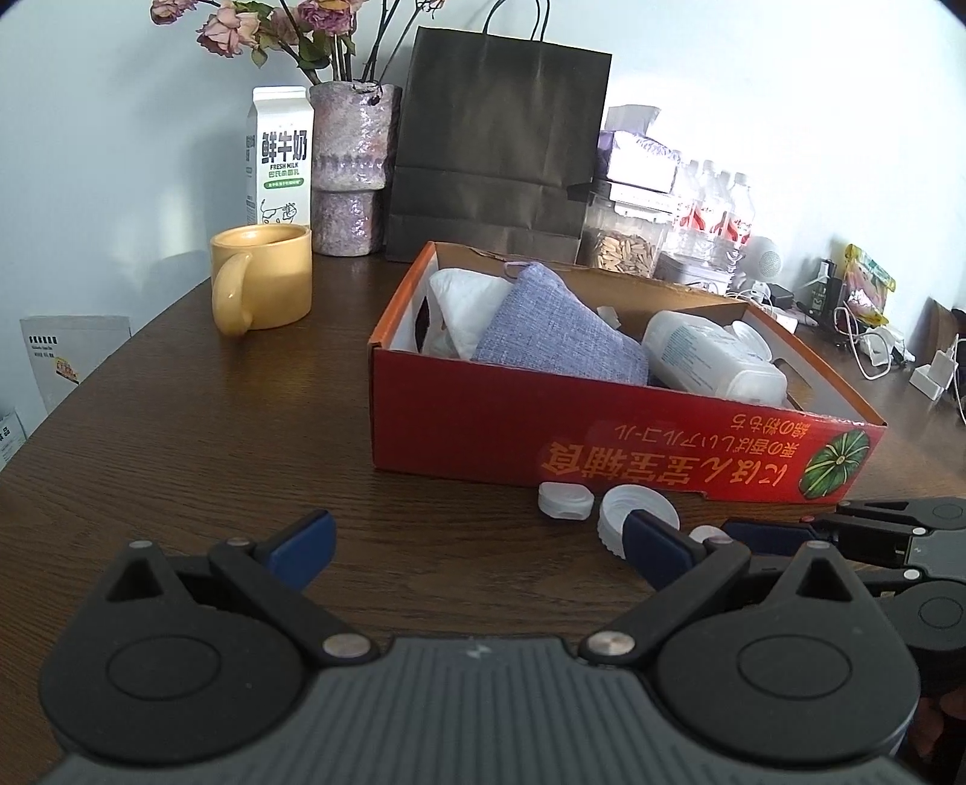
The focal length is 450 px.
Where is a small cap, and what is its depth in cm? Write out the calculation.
Pixel: (561, 500)
Opposite edges: (538, 499), (592, 503)
Size in the image = √((592 − 538)² + (503 − 499)²) = 54 px
True size ≈ 2.7 cm
Distance = focal length × true size / size in the image = 450 × 2.7 / 54 = 22.5 cm
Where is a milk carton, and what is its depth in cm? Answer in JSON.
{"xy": [279, 118], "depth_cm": 41.2}
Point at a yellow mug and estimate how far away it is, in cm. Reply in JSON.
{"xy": [263, 262], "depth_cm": 32.4}
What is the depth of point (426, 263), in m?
0.340
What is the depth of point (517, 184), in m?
0.531
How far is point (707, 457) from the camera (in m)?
0.220
